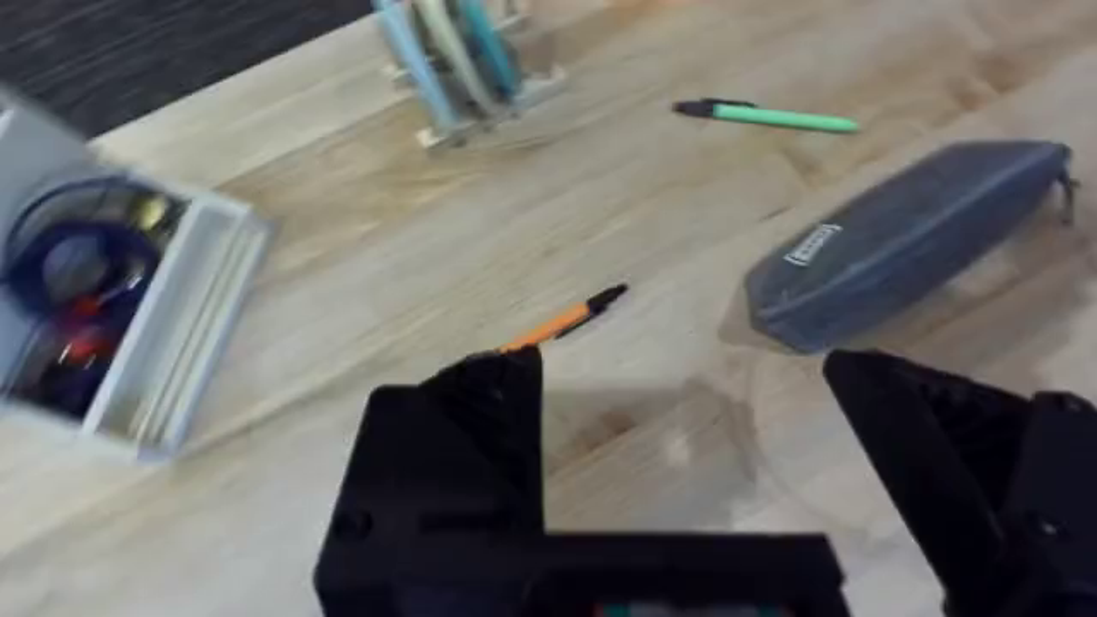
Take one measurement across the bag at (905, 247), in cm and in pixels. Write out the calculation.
True size ≈ 8.3 cm
Edge pixels: (872, 186), (930, 292)
Size in the image = √((930 − 872)² + (292 − 186)²) = 121 px
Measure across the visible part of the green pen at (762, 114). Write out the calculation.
True size ≈ 14.6 cm
Edge pixels: (674, 104), (858, 126)
Size in the image = √((858 − 674)² + (126 − 104)²) = 185 px
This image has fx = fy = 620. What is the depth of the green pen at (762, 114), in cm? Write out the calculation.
Distance from the camera = focal length × true size / size in the image = 620 × 14.6 / 185 = 48.9 cm
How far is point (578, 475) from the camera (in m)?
0.444
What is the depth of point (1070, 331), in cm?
46.2
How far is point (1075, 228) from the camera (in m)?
0.480
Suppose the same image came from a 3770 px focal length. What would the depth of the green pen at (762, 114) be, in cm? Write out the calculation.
Distance from the camera = focal length × true size / size in the image = 3770 × 14.6 / 185 = 297.5 cm
